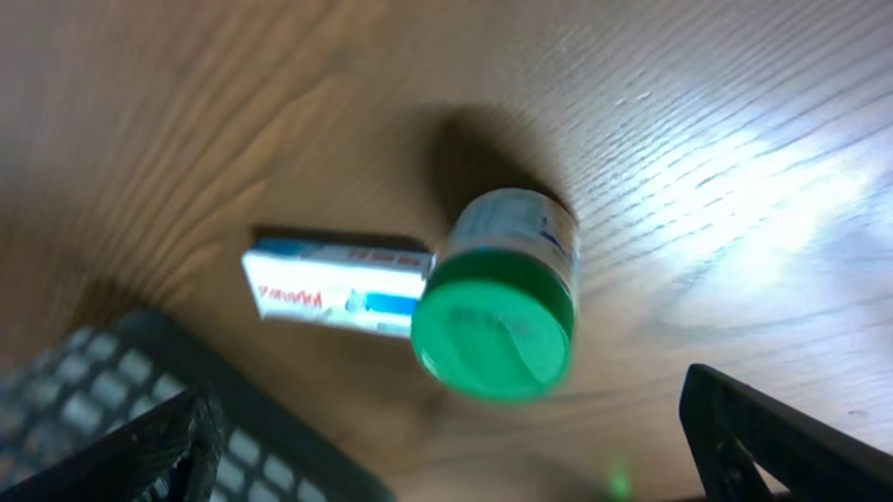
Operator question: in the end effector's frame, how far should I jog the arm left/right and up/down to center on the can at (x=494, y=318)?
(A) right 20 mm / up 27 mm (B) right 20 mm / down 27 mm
B
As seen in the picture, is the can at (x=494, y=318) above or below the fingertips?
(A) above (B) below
A
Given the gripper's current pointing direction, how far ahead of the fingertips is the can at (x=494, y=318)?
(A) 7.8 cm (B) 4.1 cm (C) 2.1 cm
A
